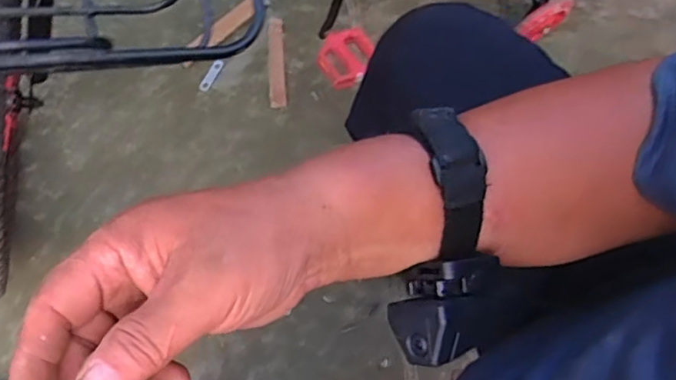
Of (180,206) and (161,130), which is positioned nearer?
(180,206)

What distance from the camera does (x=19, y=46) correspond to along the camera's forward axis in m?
0.273

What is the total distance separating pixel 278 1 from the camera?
3.708ft

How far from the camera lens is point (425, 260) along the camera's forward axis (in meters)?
0.303

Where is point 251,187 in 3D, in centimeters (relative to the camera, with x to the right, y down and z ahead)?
(-3.7, -0.1, 25.6)

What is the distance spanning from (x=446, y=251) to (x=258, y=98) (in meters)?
0.763

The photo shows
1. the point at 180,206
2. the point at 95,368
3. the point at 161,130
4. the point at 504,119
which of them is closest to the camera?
the point at 95,368

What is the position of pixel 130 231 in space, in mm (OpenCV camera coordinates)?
(-85, 17, 236)

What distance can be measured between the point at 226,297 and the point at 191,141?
2.597 feet

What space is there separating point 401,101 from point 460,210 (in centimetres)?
26.5

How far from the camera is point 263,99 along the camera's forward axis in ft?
3.345

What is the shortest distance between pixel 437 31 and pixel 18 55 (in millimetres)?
344

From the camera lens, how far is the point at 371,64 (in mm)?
536

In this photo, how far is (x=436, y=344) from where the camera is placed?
0.927ft

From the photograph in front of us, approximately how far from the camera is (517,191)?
303 mm

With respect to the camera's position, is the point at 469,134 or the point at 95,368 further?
the point at 469,134

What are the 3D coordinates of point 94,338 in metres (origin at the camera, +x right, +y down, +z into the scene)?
(-0.106, 0.065, 0.247)

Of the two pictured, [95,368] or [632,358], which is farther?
[632,358]

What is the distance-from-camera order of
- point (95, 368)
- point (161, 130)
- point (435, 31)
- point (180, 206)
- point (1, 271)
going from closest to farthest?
point (95, 368)
point (180, 206)
point (435, 31)
point (1, 271)
point (161, 130)

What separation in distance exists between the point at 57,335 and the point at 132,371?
1.47 inches

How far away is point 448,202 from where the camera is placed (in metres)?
0.291

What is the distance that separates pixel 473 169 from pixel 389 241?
5.2 centimetres

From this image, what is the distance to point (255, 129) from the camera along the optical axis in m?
0.997
